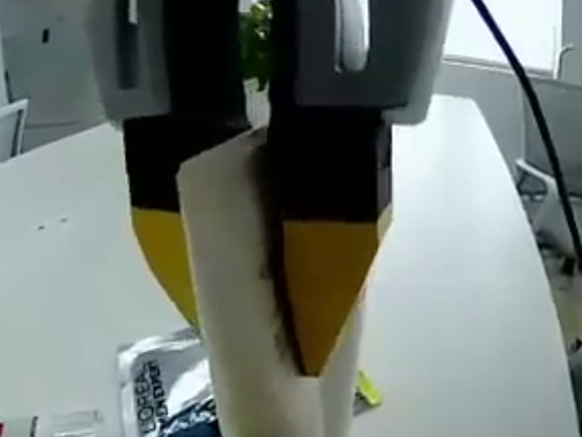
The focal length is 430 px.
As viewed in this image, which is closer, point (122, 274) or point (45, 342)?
point (45, 342)

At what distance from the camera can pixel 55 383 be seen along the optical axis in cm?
25.7

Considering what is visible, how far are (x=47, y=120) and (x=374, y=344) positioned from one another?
339.8cm

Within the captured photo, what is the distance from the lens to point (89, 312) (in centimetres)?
34.0

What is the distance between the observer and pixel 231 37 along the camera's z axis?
0.331 ft

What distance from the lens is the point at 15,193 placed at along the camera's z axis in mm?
689

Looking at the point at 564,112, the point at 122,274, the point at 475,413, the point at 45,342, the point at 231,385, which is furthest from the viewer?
the point at 564,112

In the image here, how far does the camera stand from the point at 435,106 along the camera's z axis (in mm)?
1430

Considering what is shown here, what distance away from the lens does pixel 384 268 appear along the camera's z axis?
0.402 m

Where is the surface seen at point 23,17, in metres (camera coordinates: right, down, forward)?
(-2.071, -1.671, 2.622)

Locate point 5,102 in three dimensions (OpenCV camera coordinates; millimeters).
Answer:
(-1948, -868, 2395)

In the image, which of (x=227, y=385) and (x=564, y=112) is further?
(x=564, y=112)

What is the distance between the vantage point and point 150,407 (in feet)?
0.786

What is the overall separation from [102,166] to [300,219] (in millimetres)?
803

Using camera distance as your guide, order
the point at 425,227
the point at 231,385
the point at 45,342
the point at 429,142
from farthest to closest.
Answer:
the point at 429,142 → the point at 425,227 → the point at 45,342 → the point at 231,385

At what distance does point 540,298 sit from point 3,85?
313.3cm

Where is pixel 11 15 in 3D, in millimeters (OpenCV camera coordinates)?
(-2221, -1738, 2634)

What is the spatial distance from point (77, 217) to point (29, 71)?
3.100 metres

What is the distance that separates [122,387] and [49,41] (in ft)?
10.809

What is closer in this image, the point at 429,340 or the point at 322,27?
the point at 322,27

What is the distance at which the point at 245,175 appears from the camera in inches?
3.41

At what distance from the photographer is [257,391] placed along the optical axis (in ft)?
0.338

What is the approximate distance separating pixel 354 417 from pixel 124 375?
160mm
